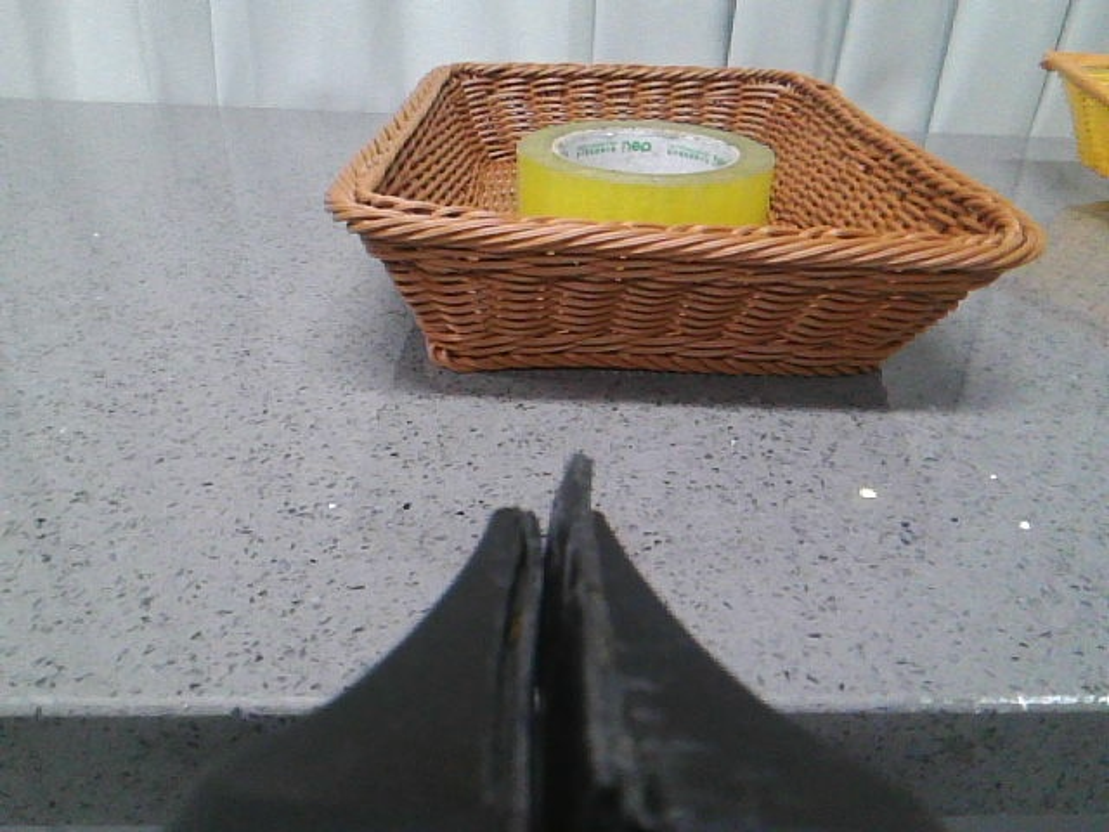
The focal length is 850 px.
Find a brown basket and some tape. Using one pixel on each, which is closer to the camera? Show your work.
Brown basket: at (879, 238), depth: about 26.7 cm
Tape: at (567, 160), depth: about 34.6 cm
Depths: 26.7 < 34.6
Closer: brown basket
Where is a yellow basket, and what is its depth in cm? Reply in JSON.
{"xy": [1083, 70], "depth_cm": 57.2}
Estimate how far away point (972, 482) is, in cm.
26.5
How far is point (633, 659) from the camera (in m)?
0.072
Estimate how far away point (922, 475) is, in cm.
26.8
